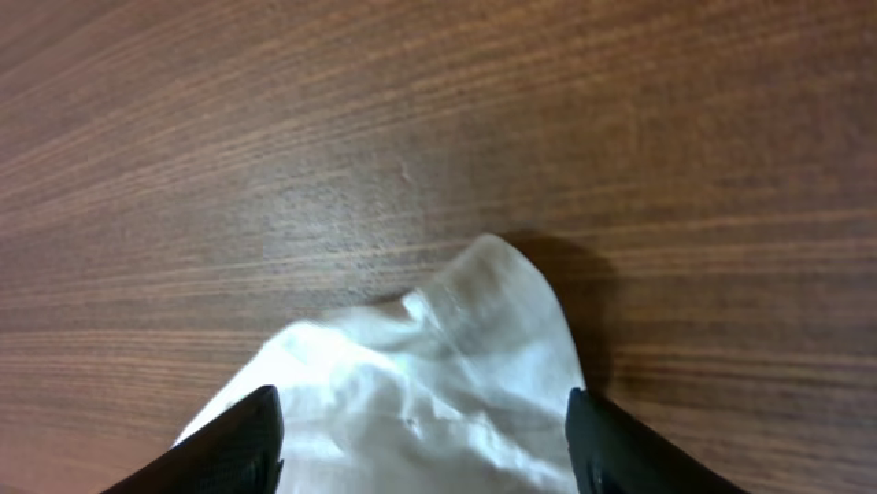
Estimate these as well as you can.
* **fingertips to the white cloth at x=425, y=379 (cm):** 2.3
